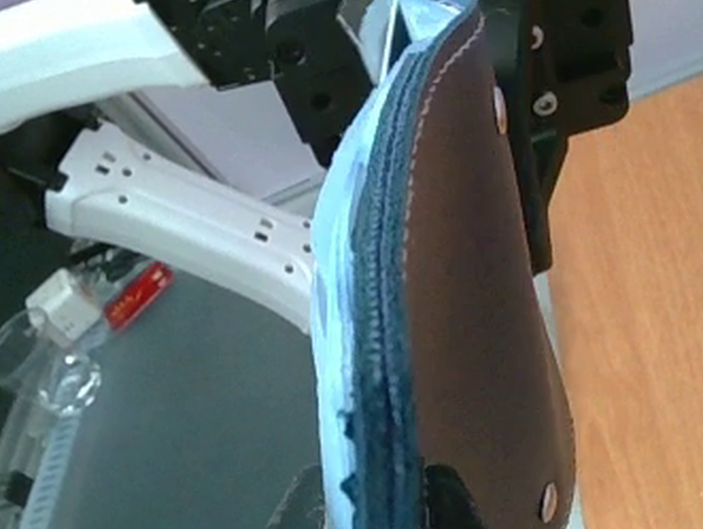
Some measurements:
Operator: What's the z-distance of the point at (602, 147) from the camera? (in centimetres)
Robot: The point at (602, 147) sits about 70.2 cm away.
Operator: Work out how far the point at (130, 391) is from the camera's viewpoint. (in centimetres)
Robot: Estimated at 85.3 cm.
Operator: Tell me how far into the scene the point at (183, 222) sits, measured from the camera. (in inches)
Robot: 19.9 in.
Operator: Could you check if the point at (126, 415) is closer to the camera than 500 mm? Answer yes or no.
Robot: No
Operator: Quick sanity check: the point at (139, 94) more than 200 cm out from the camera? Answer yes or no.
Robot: No
